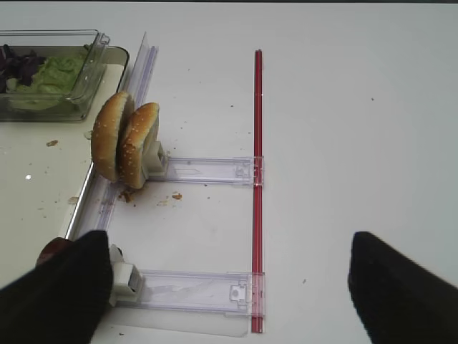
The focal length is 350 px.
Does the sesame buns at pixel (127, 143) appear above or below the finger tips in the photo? above
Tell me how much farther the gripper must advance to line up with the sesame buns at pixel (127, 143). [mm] ~199 millimetres
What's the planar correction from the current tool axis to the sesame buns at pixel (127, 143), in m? left by 0.091 metres, down by 0.026 metres
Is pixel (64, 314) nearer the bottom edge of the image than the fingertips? yes
